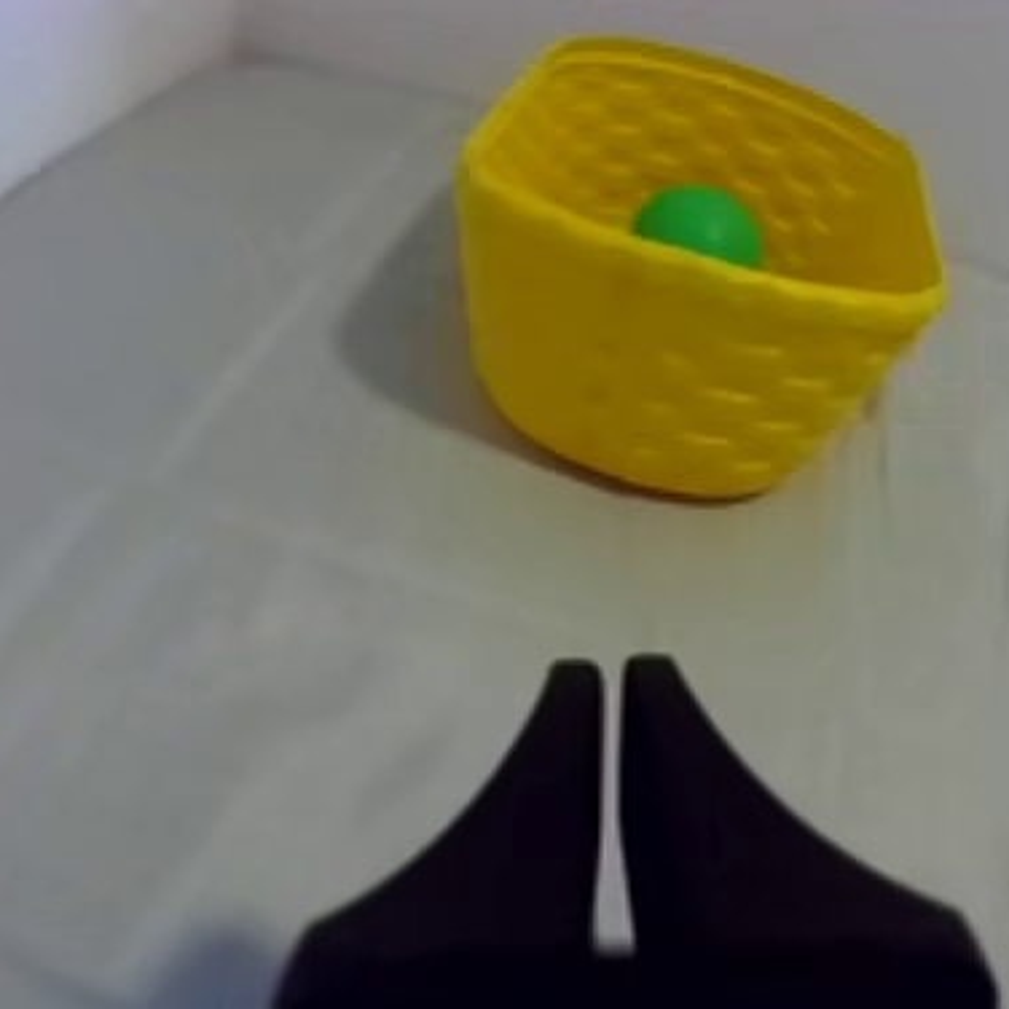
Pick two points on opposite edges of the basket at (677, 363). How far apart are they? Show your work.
True size ≈ 17.4 cm
Edges: (456, 188), (896, 353)
Size in pixels = √((896 - 456)² + (353 - 188)²) = 470 px
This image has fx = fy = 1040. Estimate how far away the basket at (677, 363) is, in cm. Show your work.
Distance = focal length · true size / size in pixels = 1040 · 17.4 / 470 = 38.5 cm
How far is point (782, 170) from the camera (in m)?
0.524
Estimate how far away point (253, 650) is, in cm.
34.0
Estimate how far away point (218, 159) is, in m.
0.579
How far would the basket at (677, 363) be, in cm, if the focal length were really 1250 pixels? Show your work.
Distance = focal length · true size / size in pixels = 1250 · 17.4 / 470 = 46.3 cm
